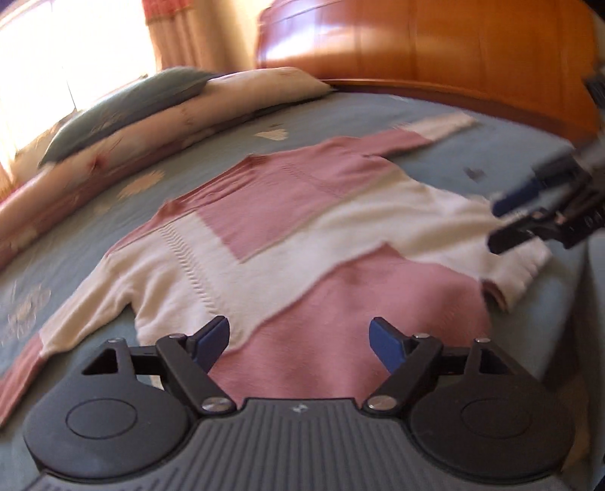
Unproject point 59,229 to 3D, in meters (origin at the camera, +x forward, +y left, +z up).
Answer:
(0.629, 0.739, 0.077)

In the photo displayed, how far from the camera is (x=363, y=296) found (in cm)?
25.3

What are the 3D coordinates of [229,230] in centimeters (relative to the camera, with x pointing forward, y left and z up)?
(39.0, 9.8, 3.4)

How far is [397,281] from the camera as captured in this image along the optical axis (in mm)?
245

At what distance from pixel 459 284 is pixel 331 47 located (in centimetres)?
122.9

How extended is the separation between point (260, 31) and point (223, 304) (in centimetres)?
181.0

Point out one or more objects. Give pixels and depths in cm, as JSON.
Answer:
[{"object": "sweater", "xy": [302, 211], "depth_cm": 38.3}]

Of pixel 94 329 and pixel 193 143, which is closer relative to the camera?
pixel 94 329

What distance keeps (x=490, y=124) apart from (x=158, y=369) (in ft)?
2.679

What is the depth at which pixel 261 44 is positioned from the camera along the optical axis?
1.386 metres

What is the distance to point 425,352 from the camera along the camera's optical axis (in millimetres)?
85

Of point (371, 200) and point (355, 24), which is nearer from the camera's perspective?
point (371, 200)

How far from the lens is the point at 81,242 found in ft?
1.653

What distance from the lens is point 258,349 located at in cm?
23.5

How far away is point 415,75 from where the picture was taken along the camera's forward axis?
2.513 ft

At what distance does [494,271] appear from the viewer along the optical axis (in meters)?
0.239

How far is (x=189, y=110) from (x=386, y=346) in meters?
0.939

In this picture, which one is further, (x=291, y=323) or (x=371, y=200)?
(x=371, y=200)
